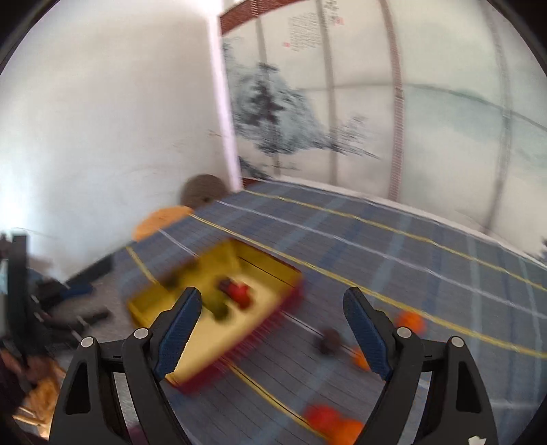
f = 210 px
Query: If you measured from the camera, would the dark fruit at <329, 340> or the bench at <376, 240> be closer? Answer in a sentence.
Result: The dark fruit is nearer the lens.
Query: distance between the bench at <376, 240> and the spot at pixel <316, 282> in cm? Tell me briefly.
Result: About 18.6 cm.
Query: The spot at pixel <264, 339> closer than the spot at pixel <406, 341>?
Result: no
